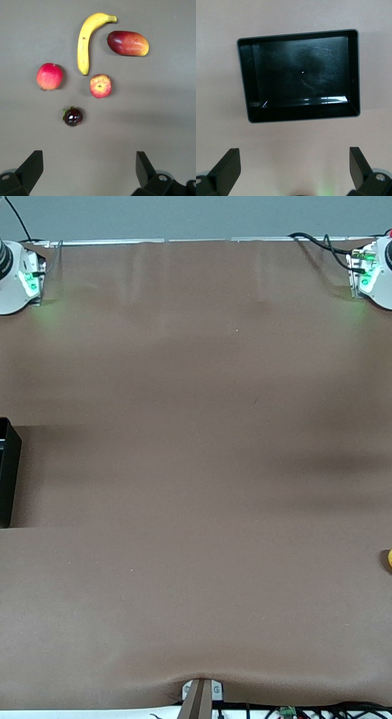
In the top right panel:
The side offset from the fingertips to the box @ [354, 73] works out to 15 cm to the right.
Measured along the approach axis, the fingertips are short of the box @ [354, 73] by 39 cm.
In the gripper frame, the vertical correction needed to align with the box @ [354, 73] is 4 cm up.
